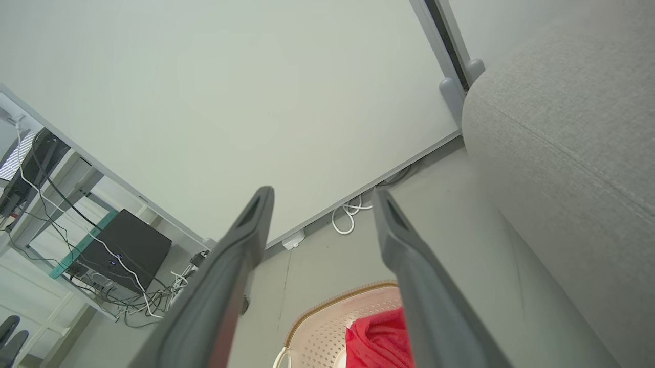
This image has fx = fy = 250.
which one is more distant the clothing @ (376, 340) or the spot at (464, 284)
the spot at (464, 284)
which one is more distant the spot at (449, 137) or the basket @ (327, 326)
the spot at (449, 137)
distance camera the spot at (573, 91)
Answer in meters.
0.238 m
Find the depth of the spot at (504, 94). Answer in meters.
0.319 m
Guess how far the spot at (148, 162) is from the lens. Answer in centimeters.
75.8 cm
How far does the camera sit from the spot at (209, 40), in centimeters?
58.7 cm
